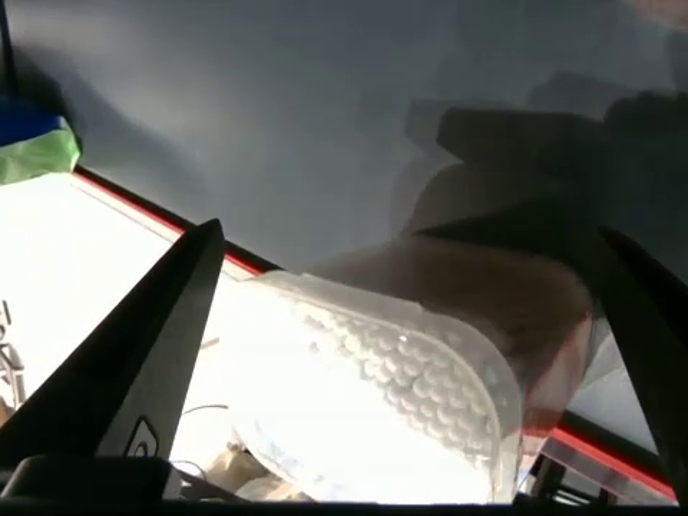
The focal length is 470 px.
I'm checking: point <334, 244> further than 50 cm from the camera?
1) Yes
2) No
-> 2
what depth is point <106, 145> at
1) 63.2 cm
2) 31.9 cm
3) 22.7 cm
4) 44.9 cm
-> 2
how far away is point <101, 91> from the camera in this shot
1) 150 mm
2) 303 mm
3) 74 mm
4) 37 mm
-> 2
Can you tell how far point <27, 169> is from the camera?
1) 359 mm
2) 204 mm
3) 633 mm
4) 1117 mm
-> 1
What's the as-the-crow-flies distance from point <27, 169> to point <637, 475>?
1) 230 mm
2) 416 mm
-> 2
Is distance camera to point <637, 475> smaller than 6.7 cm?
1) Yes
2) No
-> 2
